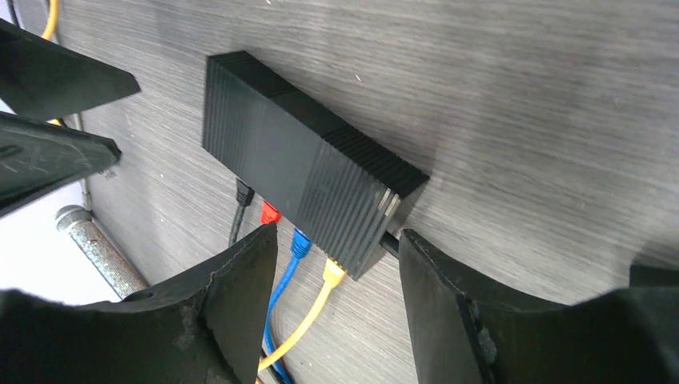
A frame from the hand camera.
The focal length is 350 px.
[INFO] closer one (the point at (218,297), the point at (338,320)): The point at (218,297).
[INFO] the point at (338,320) to the point at (271,246) dist: 149 millimeters.
[INFO] depth of the point at (366,305): 237 millimeters.
[INFO] depth to the point at (318,354): 305 millimeters.
[INFO] est. distance the point at (447,106) to the point at (542,273): 86 millimeters.
